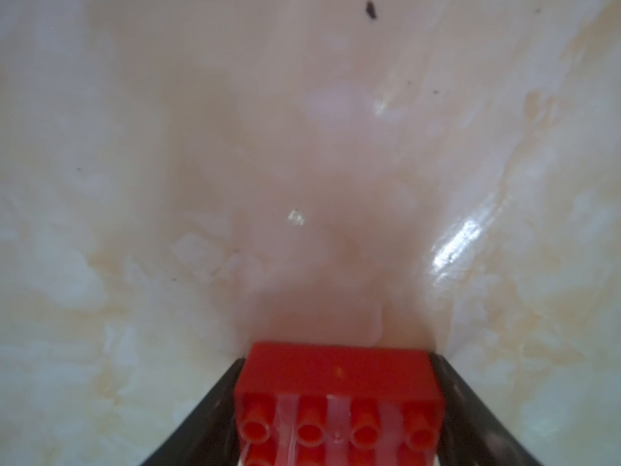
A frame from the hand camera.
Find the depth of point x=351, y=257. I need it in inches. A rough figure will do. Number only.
3

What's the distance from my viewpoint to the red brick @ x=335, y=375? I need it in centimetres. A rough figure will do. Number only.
8

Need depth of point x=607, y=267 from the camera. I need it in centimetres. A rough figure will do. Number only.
7

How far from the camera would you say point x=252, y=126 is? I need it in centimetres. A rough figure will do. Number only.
8

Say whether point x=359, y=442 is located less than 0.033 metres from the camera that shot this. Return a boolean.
false

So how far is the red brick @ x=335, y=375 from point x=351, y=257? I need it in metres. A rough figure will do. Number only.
0.03

